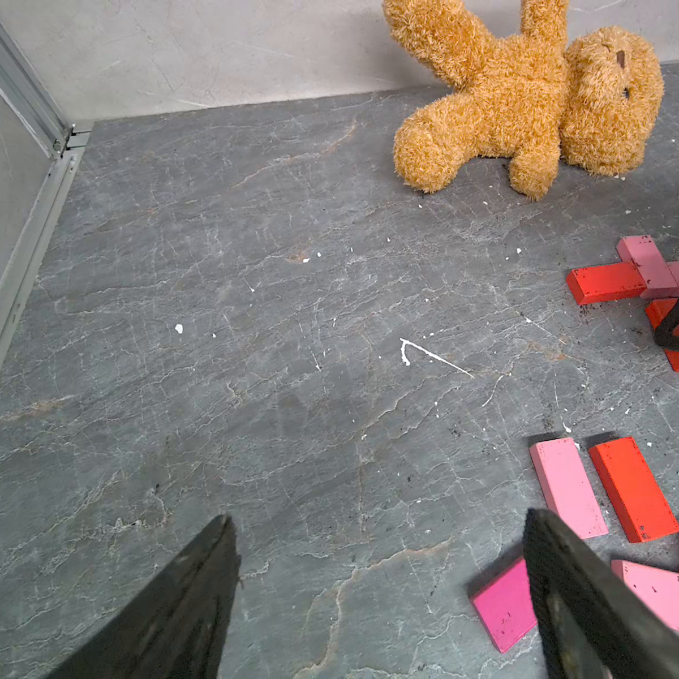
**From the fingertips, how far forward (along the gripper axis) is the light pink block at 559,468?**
Around 13.2 centimeters to go.

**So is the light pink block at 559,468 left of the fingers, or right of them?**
For the light pink block at 559,468, it's right.

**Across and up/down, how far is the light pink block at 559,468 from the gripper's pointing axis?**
The gripper should go 12.4 centimeters right and 11.5 centimeters down.

